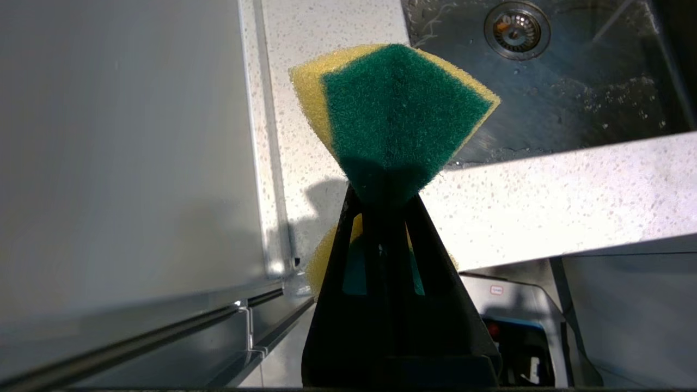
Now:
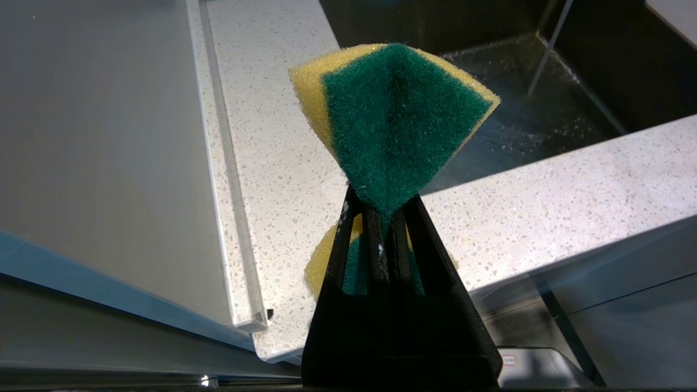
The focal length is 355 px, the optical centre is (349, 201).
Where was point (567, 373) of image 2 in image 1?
[546, 310]
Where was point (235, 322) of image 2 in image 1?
[269, 274]
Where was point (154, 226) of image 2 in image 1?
[209, 213]
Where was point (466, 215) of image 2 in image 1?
[490, 197]
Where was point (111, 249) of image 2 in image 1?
[182, 255]
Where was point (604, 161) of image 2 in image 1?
[645, 161]
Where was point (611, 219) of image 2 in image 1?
[629, 222]
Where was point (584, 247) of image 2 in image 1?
[593, 246]
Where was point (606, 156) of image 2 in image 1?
[649, 156]
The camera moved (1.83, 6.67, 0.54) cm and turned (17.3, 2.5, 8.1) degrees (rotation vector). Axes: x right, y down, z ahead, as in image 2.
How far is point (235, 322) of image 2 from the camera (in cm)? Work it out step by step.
In image 1: (269, 274)
Lens distortion: small
With the camera's turn undone = (269, 274) rotated by (-17.3, -2.5, -8.1) degrees = (262, 412)
Shift in y = 412 - 322 = 90 px
Pixels from centre = 412 - 201 = 211 px
Depth = (focal length * move down - pixels from centre * move ahead) / shift = (355 * 6.67 - 211 * 0.54) / 90 = (2367.85 - 113.94) / 90 = 2253.91 / 90 = 25.0 cm
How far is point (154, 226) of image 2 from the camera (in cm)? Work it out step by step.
In image 1: (209, 213)
Lens distortion: small
With the camera's turn undone = (209, 213) rotated by (-17.3, -2.5, -8.1) degrees = (192, 349)
Shift in y = 349 - 226 = 123 px
Pixels from centre = 349 - 201 = 148 px
Depth = (focal length * move down - pixels from centre * move ahead) / shift = (355 * 6.67 - 148 * 0.54) / 123 = (2367.85 - 79.92) / 123 = 2287.93 / 123 = 18.6 cm
